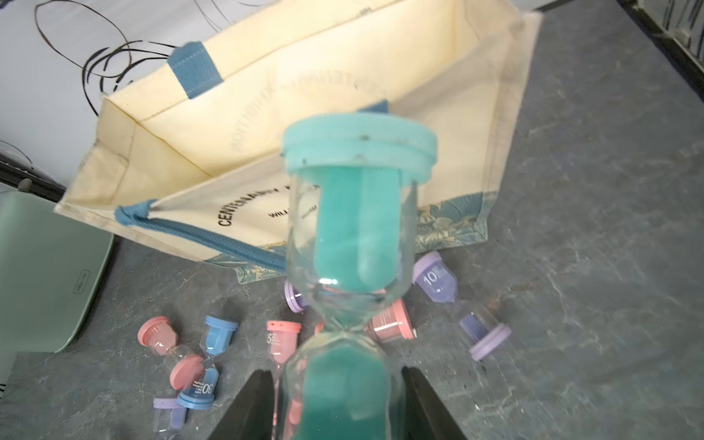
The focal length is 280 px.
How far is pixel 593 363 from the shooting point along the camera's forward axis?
0.261 m

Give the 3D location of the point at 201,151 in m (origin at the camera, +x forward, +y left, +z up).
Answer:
(0.307, 0.173, 0.073)

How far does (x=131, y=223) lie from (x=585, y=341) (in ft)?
1.297

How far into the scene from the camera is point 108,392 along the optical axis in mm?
403

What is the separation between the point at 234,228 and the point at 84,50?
44.6 centimetres

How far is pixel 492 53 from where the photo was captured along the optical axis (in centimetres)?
13.9

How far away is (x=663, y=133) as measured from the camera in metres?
0.319

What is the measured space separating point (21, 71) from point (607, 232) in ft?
2.900

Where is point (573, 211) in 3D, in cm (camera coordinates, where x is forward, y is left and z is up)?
(31.4, -23.8, 0.8)

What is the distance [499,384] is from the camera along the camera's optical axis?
27.4cm

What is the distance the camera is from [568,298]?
0.935ft

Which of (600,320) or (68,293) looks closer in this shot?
(600,320)

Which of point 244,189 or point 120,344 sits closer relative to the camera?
point 244,189

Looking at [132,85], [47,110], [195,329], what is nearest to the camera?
[132,85]

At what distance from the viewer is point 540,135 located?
35.7 cm

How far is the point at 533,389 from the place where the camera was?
0.265m

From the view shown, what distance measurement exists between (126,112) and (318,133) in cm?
28.9
